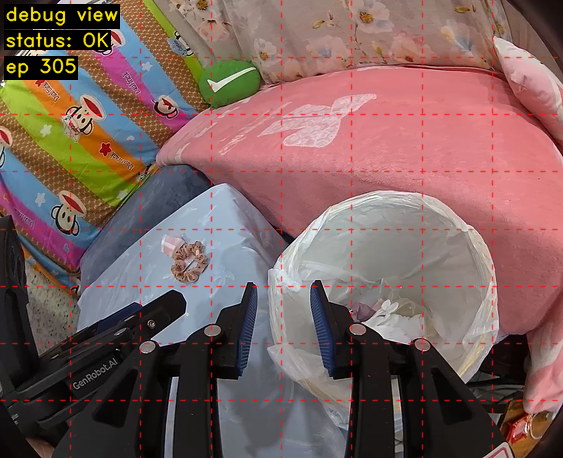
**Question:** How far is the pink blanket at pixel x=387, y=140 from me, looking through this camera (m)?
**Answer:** approximately 0.290 meters

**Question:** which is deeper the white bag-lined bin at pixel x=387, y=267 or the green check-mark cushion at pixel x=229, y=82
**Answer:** the green check-mark cushion

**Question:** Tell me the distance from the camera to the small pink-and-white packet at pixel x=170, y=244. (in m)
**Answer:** approximately 0.368 meters

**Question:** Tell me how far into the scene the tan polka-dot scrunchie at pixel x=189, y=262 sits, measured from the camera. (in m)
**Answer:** approximately 0.344 meters

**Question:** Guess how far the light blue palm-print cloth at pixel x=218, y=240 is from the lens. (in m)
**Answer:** approximately 0.358 meters

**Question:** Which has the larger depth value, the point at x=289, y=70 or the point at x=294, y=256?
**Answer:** the point at x=289, y=70

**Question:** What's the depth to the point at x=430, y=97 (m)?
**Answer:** approximately 0.326 meters

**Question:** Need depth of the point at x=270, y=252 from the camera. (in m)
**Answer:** approximately 0.396 meters

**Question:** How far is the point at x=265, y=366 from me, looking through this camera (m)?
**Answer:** approximately 0.194 meters

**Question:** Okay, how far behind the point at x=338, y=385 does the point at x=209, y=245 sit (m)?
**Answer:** approximately 0.205 meters

